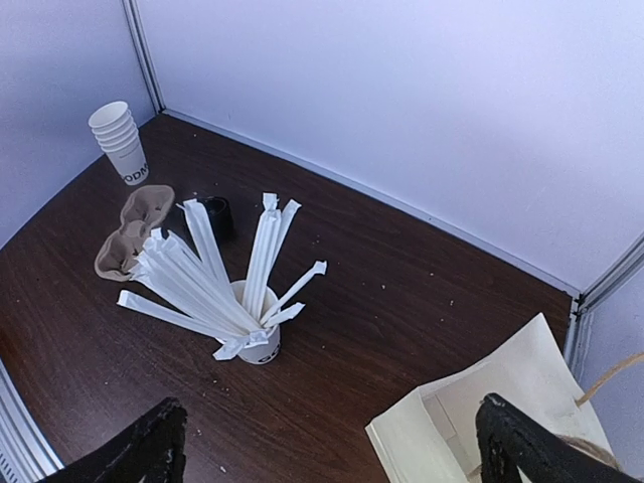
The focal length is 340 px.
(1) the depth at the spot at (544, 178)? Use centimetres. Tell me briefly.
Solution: From the lens, the spot at (544, 178) is about 44.6cm away.
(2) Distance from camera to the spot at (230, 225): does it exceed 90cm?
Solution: Nope.
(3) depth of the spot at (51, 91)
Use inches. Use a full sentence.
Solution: In this image, the depth of the spot at (51, 91) is roughly 22.8in.
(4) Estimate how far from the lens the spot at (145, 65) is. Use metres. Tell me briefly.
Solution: The depth of the spot at (145, 65) is 0.775m.
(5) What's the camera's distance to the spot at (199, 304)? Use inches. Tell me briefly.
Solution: From the lens, the spot at (199, 304) is about 13.3in away.
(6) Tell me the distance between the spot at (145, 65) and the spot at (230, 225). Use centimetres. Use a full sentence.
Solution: In the real scene, the spot at (145, 65) and the spot at (230, 225) are separated by 60.6cm, point to point.
